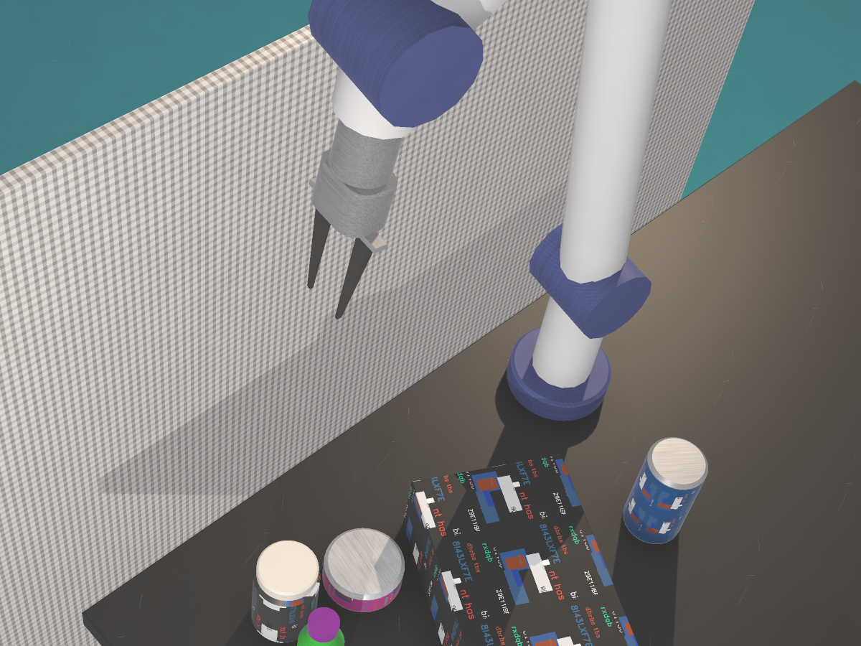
Operator: closer to camera: point (349, 371) or the jar at (284, 590)? Answer in JSON.
Robot: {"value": "jar at (284, 590)"}
Operator: From where this photo was taken, how far away is the can at (363, 570)? Use centimeters. Answer in JSON.
Robot: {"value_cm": 147}
Operator: What's the distance between the jar at (284, 590) and the can at (363, 570)? Use centimeters. Answer in JSON.
Robot: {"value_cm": 12}
Operator: Are the camera and point (561, 230) separated by more than 400 cm? Answer in JSON.
Robot: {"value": false}
Operator: Depth of point (41, 433) from the viewer? Use centimeters. Answer in JSON.
Robot: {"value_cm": 156}
Operator: What is the depth separation between point (359, 604) and point (546, 227), the farther of the two? Use centimeters. Answer in JSON.
Robot: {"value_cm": 74}
